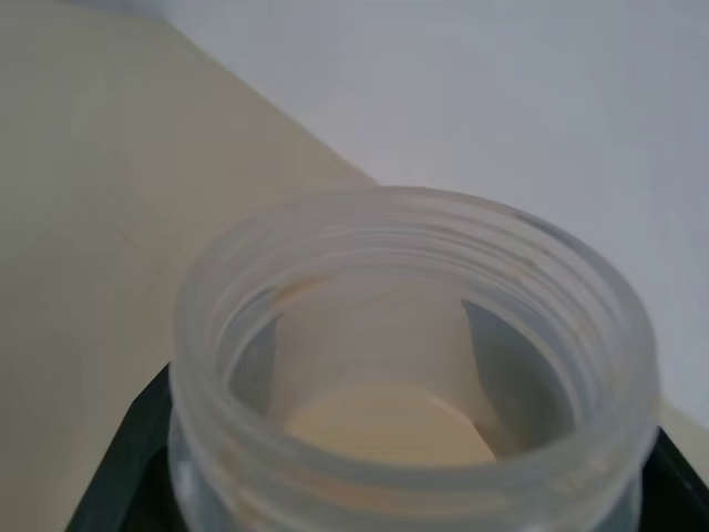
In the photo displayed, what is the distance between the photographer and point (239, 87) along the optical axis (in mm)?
633

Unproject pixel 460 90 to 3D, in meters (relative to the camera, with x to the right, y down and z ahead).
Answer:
(0.112, -0.175, 0.433)

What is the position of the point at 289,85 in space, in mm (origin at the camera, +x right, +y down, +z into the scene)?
(-77, -237, 575)

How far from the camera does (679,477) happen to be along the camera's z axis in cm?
6.4

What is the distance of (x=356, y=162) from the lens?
1.793 feet

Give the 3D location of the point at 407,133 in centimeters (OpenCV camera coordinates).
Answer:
(6.5, -14.7, 48.5)

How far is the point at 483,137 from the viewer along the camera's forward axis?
0.430 meters

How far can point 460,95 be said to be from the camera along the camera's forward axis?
435 mm

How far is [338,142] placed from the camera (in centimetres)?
55.5

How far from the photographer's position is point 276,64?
57.6cm

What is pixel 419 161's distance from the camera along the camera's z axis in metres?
0.482

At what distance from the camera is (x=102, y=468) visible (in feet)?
0.203
